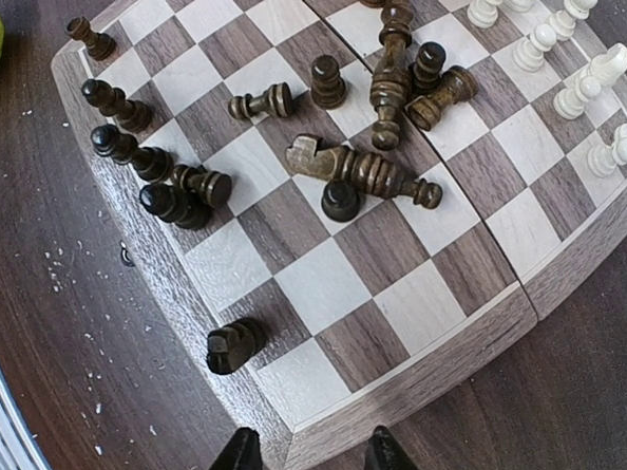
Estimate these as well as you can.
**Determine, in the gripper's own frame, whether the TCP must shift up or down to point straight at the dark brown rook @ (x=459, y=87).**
Up

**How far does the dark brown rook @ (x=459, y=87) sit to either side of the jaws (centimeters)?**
Right: 6.2 cm

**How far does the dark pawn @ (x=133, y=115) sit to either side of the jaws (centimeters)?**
Left: 8.5 cm

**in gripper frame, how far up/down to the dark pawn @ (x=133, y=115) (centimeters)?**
Up: 8.6 cm

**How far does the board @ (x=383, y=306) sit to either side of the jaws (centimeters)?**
Right: 3.0 cm

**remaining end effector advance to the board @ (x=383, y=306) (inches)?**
2.4 in

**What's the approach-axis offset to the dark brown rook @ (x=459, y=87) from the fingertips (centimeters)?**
8.4 cm

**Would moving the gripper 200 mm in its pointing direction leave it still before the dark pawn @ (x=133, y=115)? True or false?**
False

